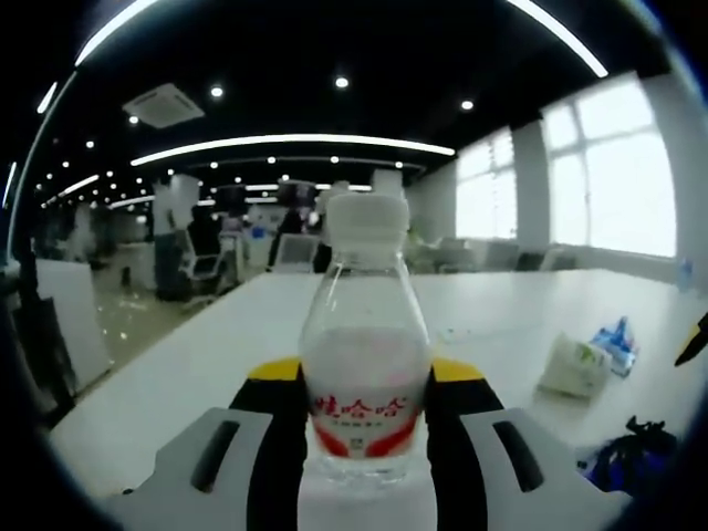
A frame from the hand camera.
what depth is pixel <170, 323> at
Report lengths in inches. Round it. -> 68 inches or so.
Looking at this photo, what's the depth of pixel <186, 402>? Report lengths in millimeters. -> I'd say 146 millimeters.
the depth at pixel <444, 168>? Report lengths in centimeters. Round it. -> It's roughly 473 centimeters from the lens.
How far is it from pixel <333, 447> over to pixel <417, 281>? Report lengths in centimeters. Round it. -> My estimate is 75 centimeters.
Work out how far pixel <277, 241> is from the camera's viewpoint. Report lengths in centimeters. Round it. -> 211 centimeters from the camera.
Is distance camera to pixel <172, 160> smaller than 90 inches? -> nope
